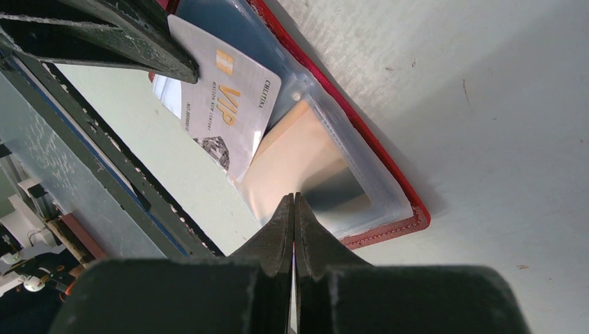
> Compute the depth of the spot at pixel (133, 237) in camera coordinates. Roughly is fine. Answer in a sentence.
The distance from the camera to the spot at pixel (133, 237) comes out to 434 millimetres.
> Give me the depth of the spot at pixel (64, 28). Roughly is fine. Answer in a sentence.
In camera coordinates, the spot at pixel (64, 28) has a depth of 136 millimetres.
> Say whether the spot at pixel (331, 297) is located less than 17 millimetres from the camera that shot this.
Nope
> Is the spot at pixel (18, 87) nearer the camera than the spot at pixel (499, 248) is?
Nope
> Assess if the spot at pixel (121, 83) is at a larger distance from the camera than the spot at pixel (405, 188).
Yep
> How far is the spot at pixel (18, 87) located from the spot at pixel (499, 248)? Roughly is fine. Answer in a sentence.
A straight line from the spot at pixel (18, 87) to the spot at pixel (499, 248) would be 527 millimetres long.
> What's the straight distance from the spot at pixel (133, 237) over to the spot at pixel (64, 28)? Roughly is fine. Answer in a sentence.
From the spot at pixel (133, 237) to the spot at pixel (64, 28) it is 365 millimetres.
